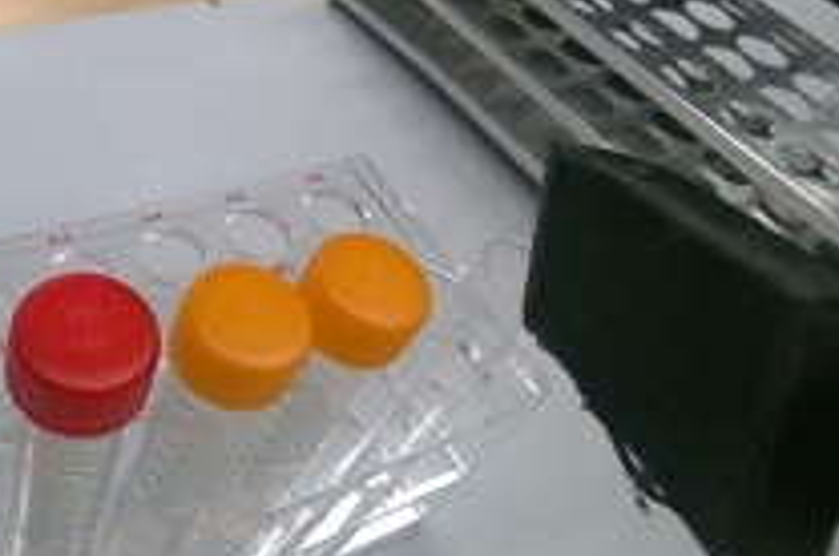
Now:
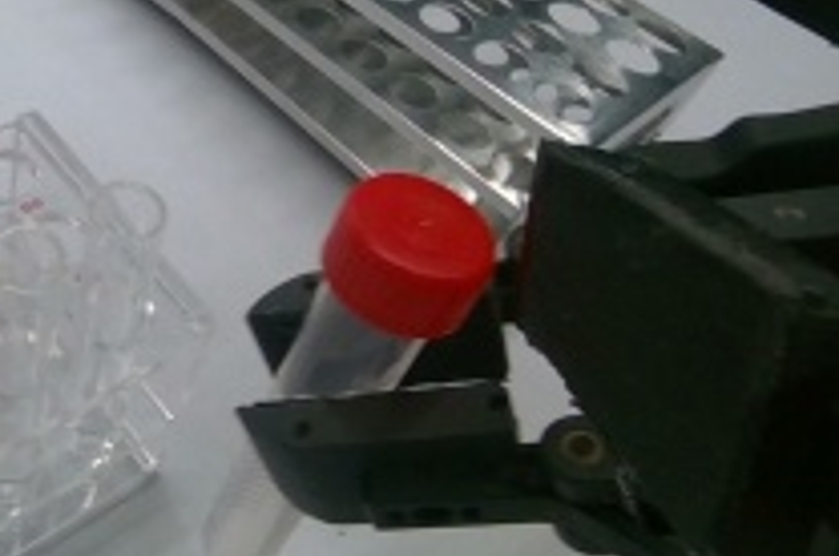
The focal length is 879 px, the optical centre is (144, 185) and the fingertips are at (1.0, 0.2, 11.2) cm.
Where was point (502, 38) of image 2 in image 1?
[804, 141]
